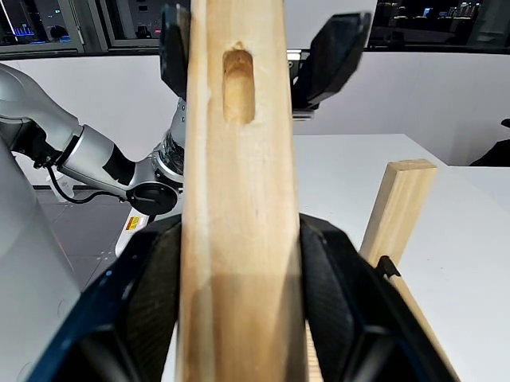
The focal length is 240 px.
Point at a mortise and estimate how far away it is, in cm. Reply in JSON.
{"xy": [237, 61], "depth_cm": 9.4}
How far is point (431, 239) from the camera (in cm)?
46.1
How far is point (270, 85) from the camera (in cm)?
9.0
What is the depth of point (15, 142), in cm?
28.4
